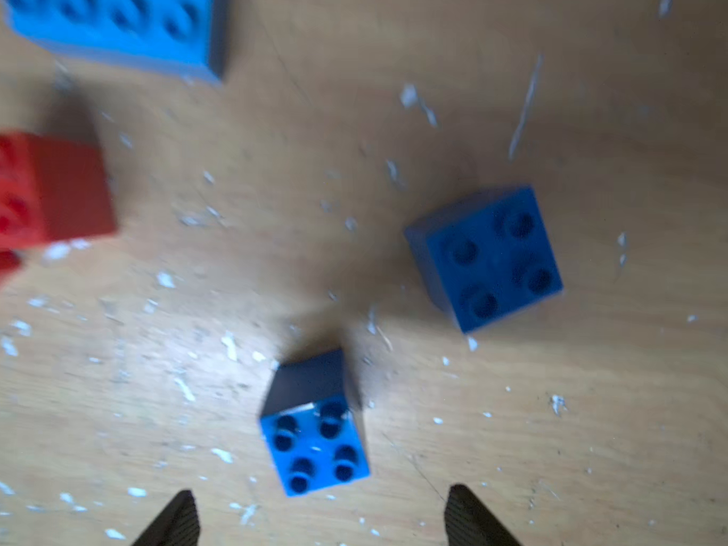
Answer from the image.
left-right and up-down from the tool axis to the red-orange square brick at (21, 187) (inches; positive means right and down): (-3.5, -2.7)
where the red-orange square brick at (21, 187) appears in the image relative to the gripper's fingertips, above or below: above
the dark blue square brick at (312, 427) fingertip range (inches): 1.1
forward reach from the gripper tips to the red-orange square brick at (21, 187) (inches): 1.8
